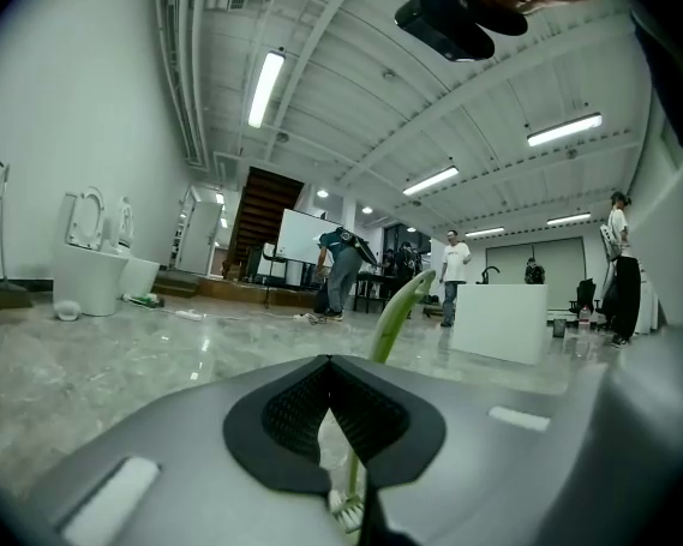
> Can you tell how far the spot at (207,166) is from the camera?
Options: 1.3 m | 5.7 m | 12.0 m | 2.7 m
2.7 m
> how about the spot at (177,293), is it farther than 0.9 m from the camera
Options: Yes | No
Yes
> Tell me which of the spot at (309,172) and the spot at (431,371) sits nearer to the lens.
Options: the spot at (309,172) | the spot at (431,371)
the spot at (431,371)
